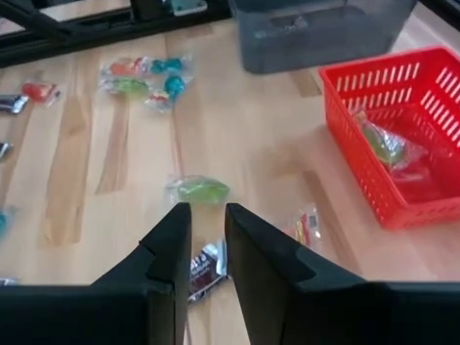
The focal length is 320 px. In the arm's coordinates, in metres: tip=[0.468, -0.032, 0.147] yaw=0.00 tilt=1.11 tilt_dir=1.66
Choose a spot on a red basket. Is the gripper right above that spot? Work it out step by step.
Red basket: pixel (425, 97)
Going straight down, the gripper lands at: (239, 336)
Gap right in the image ≈ 0.199 m
Gap up in the image ≈ 0.190 m
Image right, in the arm's axes = (cos(yaw), sin(yaw)) = (cos(0.00), sin(0.00)) = (1.000, 0.000)
Image up, in the arm's axes = (-sin(yaw), cos(yaw)) = (0.000, 1.000)
Move = gap right · image right + gap up · image up = 0.199 · (1.000, 0.000) + 0.190 · (0.000, 1.000) = (0.199, 0.190) m
Goal = tip + move = (0.468, -0.032) + (0.199, 0.190) = (0.667, 0.158) m
Distance to move = √(0.199² + 0.190²) = 0.275 m
Lined up (within 0.02 m)? 0.275 ≥ 0.02, so no
